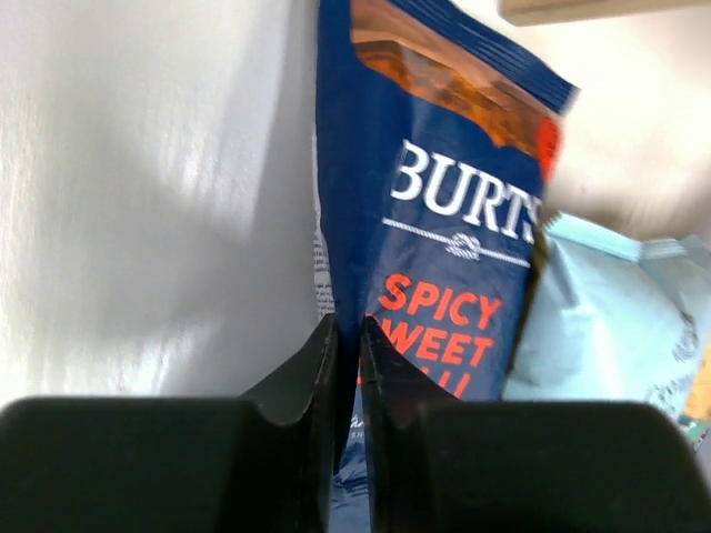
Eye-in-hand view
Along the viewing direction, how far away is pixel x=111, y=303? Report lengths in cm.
13.1

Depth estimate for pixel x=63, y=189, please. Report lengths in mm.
115

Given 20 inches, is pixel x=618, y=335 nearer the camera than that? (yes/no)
Yes.

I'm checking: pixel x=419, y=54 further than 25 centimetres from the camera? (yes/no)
No.

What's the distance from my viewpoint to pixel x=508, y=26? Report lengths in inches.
7.3

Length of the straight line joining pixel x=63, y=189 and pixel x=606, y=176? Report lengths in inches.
11.2

